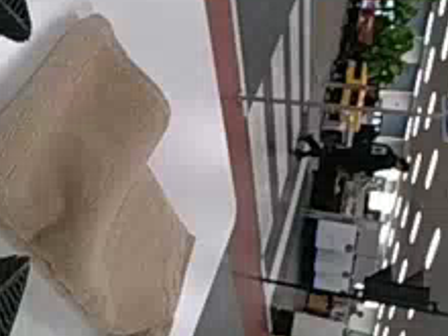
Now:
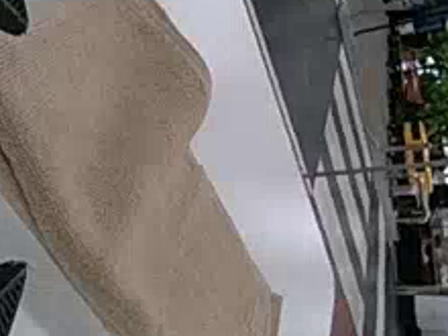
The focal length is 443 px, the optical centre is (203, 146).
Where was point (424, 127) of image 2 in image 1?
[366, 69]
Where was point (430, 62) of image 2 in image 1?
[390, 5]
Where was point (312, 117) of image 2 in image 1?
[263, 39]
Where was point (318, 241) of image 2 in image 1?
[227, 179]
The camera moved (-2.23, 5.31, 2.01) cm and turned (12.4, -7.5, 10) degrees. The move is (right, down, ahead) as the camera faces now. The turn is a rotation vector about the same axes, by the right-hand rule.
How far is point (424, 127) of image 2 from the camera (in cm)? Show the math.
Match in image 1: (366, 69)
Lens distortion: small
With the camera's turn undone = (366, 69) rotated by (-12.4, 7.5, -10) degrees = (423, 130)
Shift in y = 130 - 127 = 3 px, too small to triangulate
Depth ≈ 958.6 cm
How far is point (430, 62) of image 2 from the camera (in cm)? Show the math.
Match in image 1: (390, 5)
Lens distortion: small
With the camera's turn undone = (390, 5) rotated by (-12.4, 7.5, -10) degrees = (430, 64)
Shift in y = 64 - 62 = 2 px, too small to triangulate
Depth ≈ 1205.3 cm
